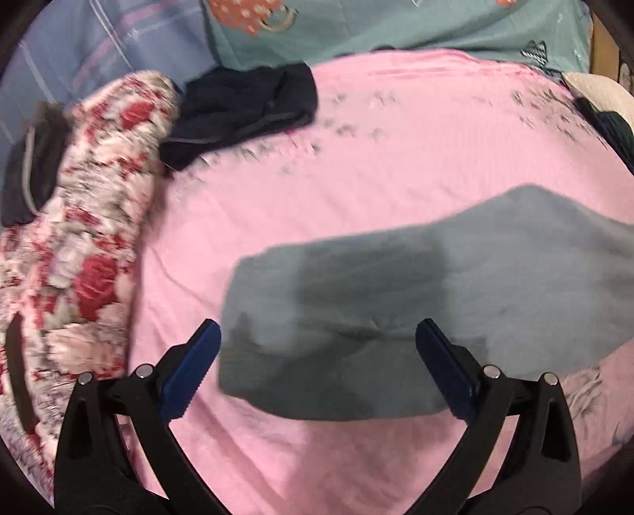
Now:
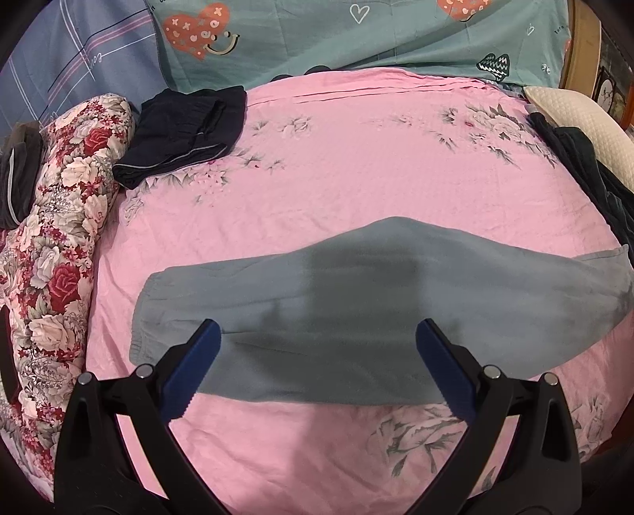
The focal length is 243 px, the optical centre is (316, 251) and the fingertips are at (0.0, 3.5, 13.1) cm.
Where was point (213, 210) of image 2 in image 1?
[313, 180]
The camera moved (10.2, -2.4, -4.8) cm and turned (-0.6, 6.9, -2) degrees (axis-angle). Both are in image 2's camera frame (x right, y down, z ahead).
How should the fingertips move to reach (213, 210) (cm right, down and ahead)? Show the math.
In image 1: (313, 180)
Lens distortion: too large to triangulate
Depth ≈ 28.9 cm
Right of the camera ≈ -13.2 cm
Down from the camera ≈ -5.3 cm
From the fingertips = (right, down, depth) - fingertips = (-13.2, -5.3, 28.9) - (0.0, 3.5, 13.1) = (-13.2, -8.8, 15.8) cm
Between the fingers? no
